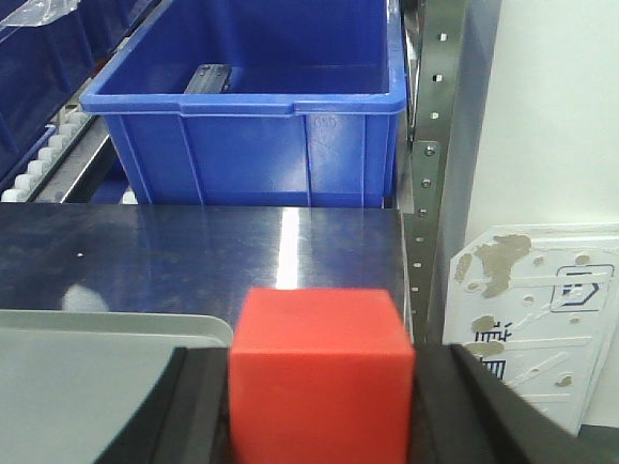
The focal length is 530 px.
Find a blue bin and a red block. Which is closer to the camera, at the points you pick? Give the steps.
Blue bin: at (299, 133), depth ≈ 57.9 cm
Red block: at (323, 357), depth ≈ 9.0 cm
Comparison: 9.0 < 57.9
Closer: red block
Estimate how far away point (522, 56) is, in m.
0.728
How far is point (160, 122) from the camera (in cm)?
58.4
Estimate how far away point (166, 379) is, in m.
0.100
